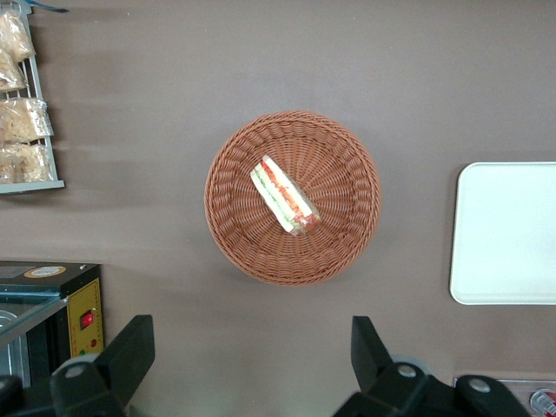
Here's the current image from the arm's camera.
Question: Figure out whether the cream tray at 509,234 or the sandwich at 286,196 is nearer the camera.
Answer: sandwich

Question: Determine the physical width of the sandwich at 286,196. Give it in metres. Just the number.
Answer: 0.053

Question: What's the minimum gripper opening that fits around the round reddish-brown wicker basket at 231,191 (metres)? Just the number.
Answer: 0.289

